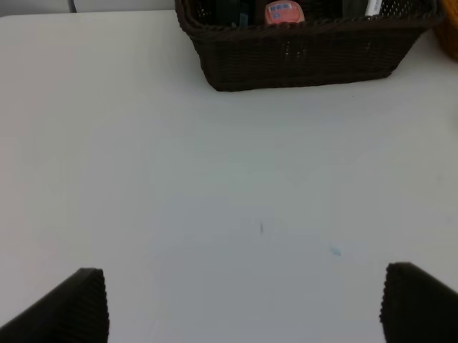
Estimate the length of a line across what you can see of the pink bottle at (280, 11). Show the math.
Real span ≈ 3.3 cm
Opposite edges: (265, 13), (302, 10)
Span in the image = sqrt((302 - 265)^2 + (13 - 10)^2) = 37 px
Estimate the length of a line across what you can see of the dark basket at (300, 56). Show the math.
Real span ≈ 17.8 cm
Opposite edges: (194, 45), (411, 45)
Span in the image = 411 - 194 = 217 px
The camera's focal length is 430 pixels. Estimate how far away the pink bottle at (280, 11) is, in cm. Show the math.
Distance = focal length * real span / span in the image = 430 * 3.3 / 37 = 38.4 cm
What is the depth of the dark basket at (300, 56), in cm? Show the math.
Distance = focal length * real span / span in the image = 430 * 17.8 / 217 = 35.3 cm
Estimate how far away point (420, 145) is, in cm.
35.2
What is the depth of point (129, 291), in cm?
27.1
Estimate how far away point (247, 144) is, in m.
0.348
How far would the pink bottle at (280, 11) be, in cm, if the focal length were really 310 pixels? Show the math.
Distance = focal length * real span / span in the image = 310 * 3.3 / 37 = 27.6 cm
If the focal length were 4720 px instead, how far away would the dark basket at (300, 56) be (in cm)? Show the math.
Distance = focal length * real span / span in the image = 4720 * 17.8 / 217 = 387.2 cm
